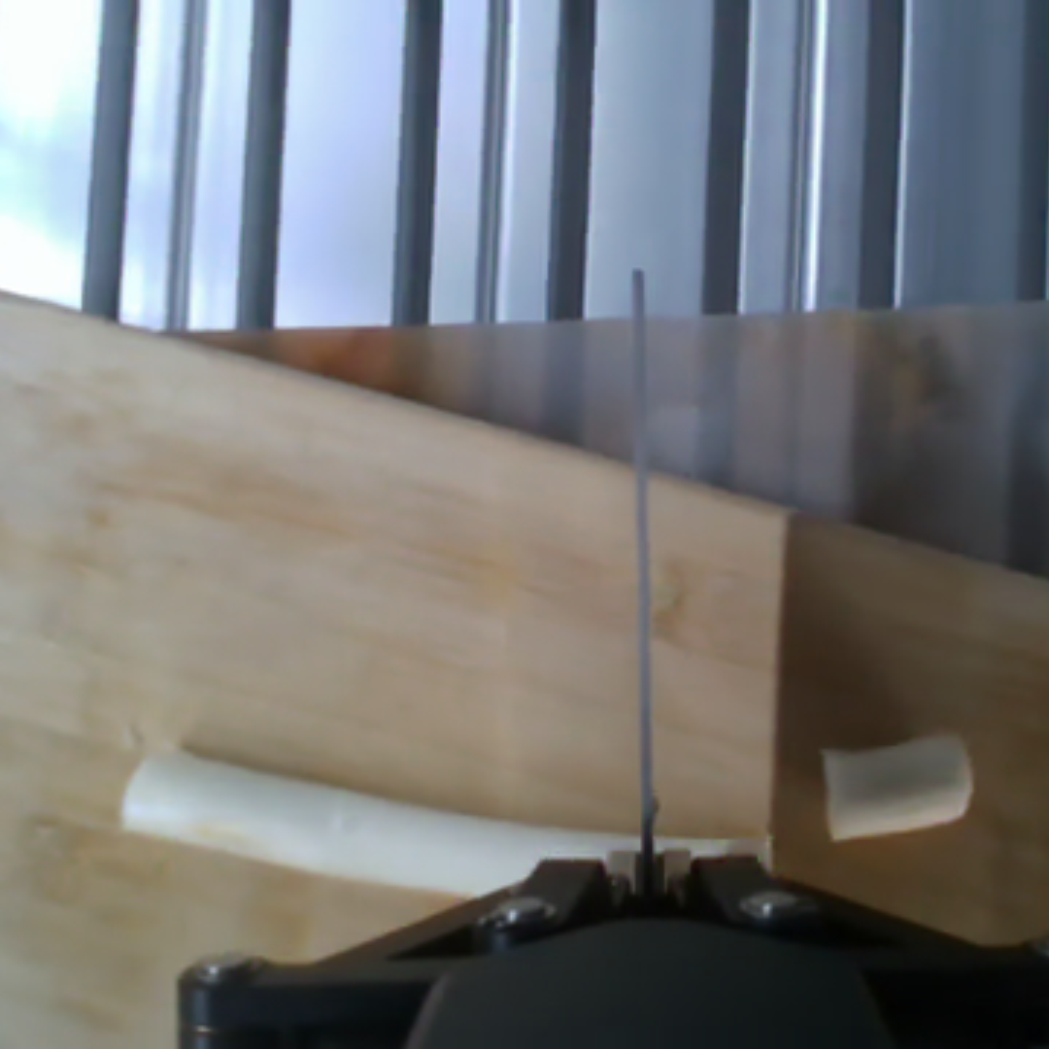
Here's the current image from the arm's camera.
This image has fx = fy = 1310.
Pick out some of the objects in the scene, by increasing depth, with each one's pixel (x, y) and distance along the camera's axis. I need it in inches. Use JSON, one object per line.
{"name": "white vegetable piece", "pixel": [316, 829], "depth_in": 11.8}
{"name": "white vegetable piece", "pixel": [925, 782], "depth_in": 12.0}

